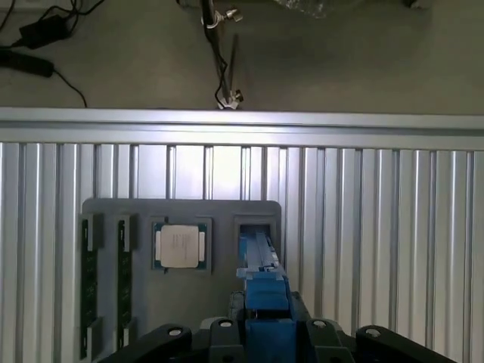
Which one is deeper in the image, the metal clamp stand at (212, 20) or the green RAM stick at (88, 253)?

metal clamp stand

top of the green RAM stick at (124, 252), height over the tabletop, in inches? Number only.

1.3

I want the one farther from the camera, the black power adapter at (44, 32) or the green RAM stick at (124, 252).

black power adapter

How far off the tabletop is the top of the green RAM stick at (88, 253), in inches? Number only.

1.2

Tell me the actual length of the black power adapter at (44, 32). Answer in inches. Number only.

7.2

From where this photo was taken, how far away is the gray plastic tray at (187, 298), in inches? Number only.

11.9

